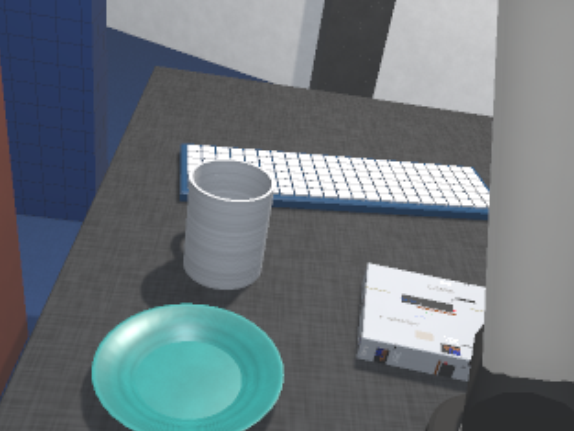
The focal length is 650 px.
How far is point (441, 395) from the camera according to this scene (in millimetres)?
583

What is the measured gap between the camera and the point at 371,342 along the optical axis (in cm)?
59.4

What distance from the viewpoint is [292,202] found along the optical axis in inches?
32.00

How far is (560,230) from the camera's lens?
0.37 metres

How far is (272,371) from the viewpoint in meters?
0.56

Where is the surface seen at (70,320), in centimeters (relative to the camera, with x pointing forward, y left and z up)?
(59.7, 19.8, -9.6)

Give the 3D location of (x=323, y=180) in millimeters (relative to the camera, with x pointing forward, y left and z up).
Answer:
(858, -49, 45)

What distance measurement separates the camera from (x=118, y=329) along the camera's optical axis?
0.57 metres

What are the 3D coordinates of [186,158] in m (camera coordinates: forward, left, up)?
(0.858, 0.131, 0.073)

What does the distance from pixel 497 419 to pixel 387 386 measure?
16.6cm

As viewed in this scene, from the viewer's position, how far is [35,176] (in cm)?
182.6

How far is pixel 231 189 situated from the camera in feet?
2.28

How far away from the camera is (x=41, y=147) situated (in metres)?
1.78

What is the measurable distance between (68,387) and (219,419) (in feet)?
0.42

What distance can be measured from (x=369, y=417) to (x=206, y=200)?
24.7 cm
